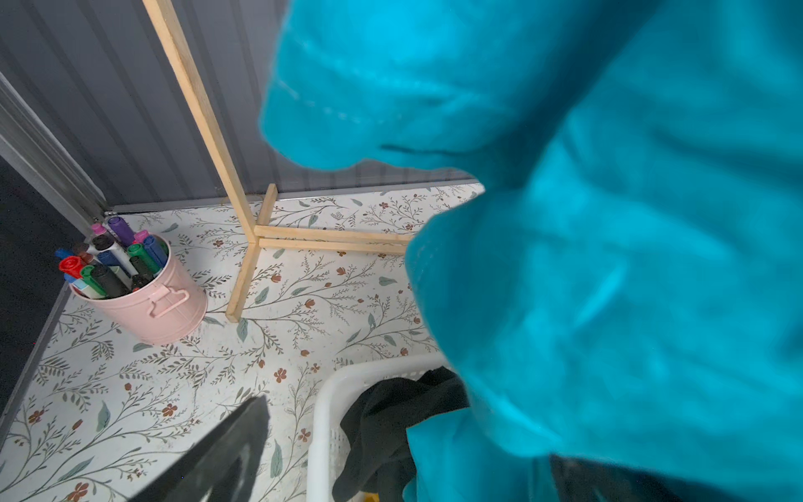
[INFO] lateral move to align with the small white bin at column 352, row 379: Left by 0.051 m
